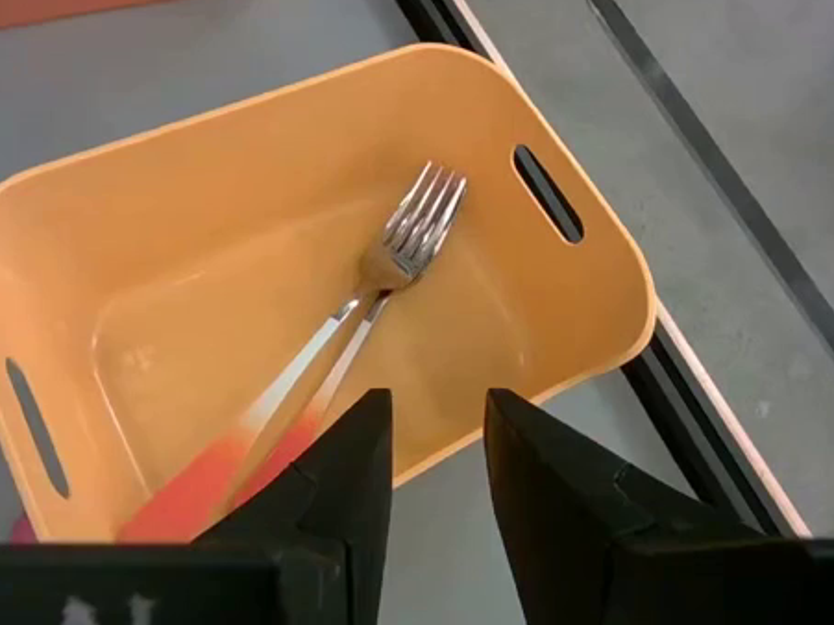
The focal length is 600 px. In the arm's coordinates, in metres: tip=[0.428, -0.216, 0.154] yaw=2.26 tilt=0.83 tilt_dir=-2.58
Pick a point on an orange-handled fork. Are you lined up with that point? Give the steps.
Orange-handled fork: pixel (411, 241)
Spot straight below the gripper: (372, 525)
Offset right in the picture ≈ 0.013 m
Offset up in the picture ≈ 0.120 m
Picture right, in the arm's axes = (cos(yaw), sin(yaw)) = (cos(2.26), sin(2.26)) = (-0.636, 0.772)
Picture up, in the arm's axes = (-sin(yaw), cos(yaw)) = (-0.772, -0.636)
Move = offset right × picture right + offset up × picture up = 0.013 × (-0.636, 0.772) + 0.120 × (-0.772, -0.636) = (-0.101, -0.066) m
Goal = tip + move = (0.428, -0.216) + (-0.101, -0.066) = (0.327, -0.282) m
Distance to move = √((-0.101)² + (-0.066)²) = 0.121 m
Lined up (within 0.02 m)? 0.121 ≥ 0.02, so no
